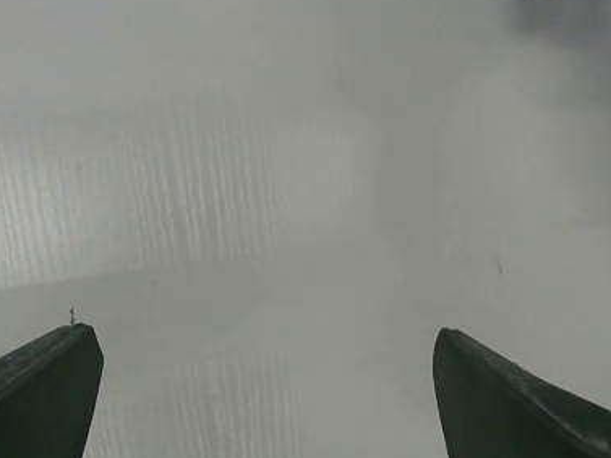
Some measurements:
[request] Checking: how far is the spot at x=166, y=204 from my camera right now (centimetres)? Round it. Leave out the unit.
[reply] 31
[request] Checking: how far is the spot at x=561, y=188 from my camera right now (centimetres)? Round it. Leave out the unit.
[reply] 43
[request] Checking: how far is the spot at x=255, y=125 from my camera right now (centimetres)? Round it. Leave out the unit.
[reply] 33
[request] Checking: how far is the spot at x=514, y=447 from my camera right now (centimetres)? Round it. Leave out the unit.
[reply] 9
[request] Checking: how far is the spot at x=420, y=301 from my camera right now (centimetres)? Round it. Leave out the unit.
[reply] 37
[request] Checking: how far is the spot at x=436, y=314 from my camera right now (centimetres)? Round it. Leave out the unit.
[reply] 37
